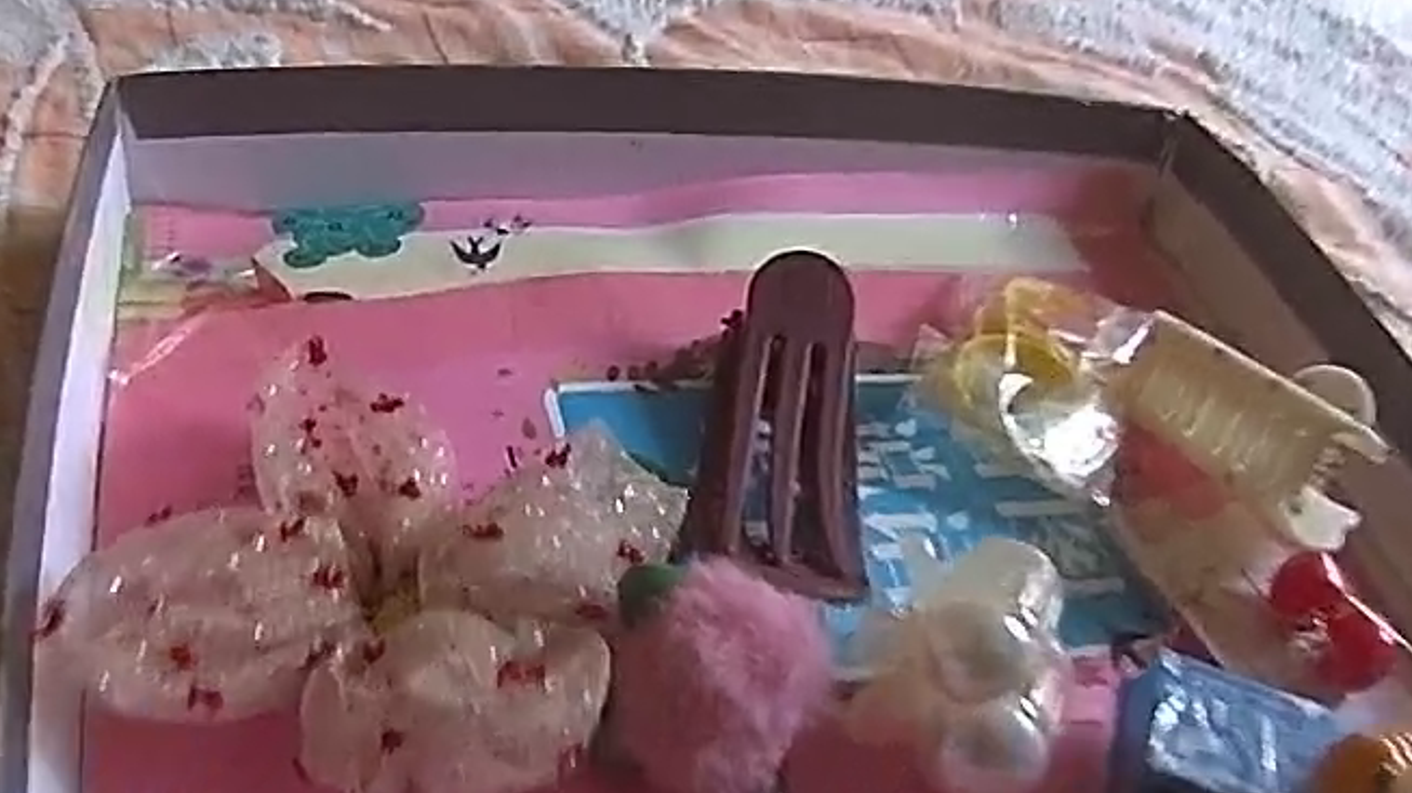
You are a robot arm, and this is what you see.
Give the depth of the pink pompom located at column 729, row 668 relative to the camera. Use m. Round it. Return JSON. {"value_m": 0.20}
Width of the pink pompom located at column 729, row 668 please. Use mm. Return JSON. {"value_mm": 31}
